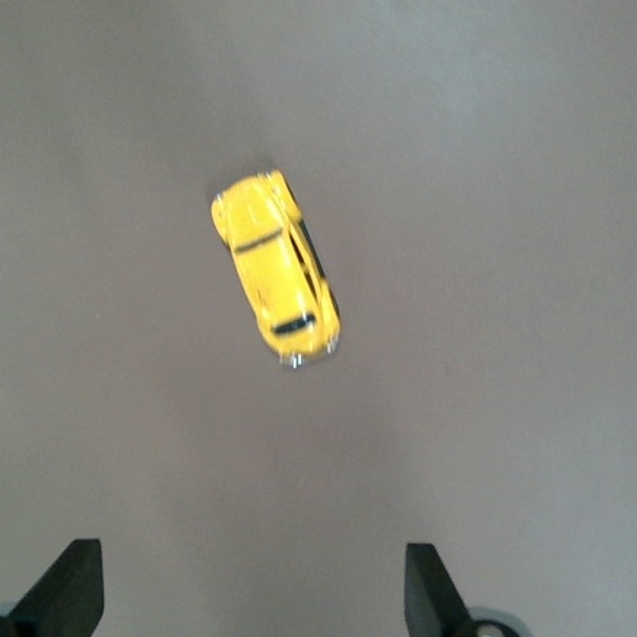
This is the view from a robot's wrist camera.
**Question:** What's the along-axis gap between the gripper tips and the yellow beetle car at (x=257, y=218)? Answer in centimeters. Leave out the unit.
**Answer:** 14.7

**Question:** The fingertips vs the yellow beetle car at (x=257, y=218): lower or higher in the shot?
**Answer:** lower

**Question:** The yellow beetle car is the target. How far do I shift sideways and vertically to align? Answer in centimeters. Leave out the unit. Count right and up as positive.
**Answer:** [-0.8, 11.4]

